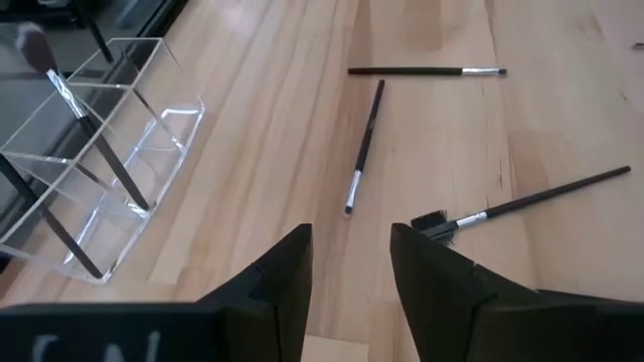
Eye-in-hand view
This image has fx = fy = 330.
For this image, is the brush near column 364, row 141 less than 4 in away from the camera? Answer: No
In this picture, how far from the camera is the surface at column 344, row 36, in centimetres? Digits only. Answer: 35.2
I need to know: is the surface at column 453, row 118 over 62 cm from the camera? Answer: No
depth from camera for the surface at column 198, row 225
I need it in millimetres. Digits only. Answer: 252
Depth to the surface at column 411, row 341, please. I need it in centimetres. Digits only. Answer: 18.6
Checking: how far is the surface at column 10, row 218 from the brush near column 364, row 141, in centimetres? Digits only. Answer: 30.3
